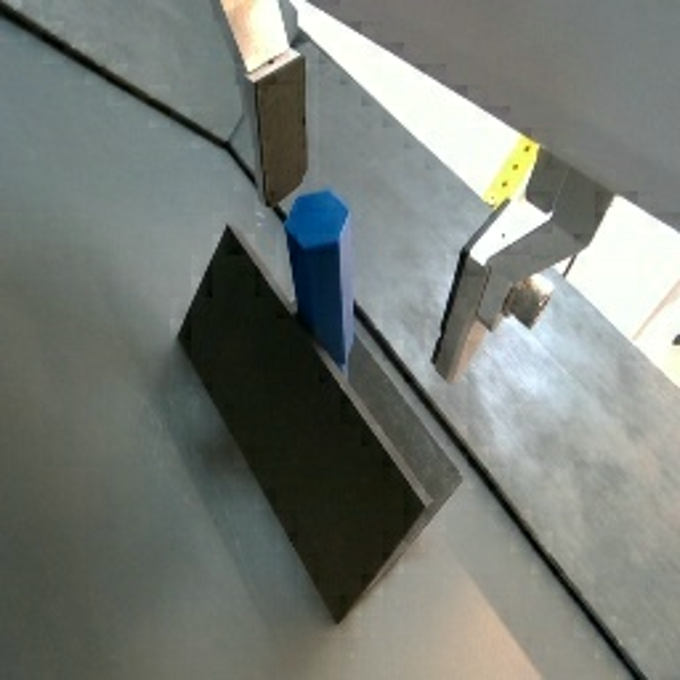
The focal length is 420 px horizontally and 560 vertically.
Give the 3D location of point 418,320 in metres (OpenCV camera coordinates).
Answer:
(0.084, -0.017, 0.403)

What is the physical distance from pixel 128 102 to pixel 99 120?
8.6cm

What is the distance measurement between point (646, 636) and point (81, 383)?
377 mm

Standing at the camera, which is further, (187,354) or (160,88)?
(160,88)

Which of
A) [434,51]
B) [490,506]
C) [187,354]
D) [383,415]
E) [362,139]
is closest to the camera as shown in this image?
[434,51]

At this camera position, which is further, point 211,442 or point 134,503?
point 211,442

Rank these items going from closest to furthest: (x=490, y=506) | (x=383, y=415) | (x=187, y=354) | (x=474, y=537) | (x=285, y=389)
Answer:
(x=285, y=389) → (x=187, y=354) → (x=383, y=415) → (x=474, y=537) → (x=490, y=506)

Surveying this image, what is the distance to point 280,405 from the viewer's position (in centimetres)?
16.3

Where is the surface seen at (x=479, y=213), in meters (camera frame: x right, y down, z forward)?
(0.165, -0.108, 0.464)

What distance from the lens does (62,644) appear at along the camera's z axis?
92mm

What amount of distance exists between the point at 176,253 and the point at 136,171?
7.6cm

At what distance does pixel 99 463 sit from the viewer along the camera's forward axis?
0.13 m

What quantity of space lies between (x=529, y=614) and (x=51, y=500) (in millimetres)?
254

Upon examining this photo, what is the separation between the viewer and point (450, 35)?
0.07 m

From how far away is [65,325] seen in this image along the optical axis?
0.15m

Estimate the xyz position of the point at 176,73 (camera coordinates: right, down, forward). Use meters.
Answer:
(-0.162, -0.211, 0.430)

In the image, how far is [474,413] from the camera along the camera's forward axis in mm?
364

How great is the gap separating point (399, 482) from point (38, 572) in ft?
0.33

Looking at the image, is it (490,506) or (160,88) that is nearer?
(490,506)

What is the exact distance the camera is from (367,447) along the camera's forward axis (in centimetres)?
14.4

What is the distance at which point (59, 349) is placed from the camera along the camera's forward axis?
0.475 ft

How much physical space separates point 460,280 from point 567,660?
0.23 metres

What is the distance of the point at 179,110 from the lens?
1.432ft
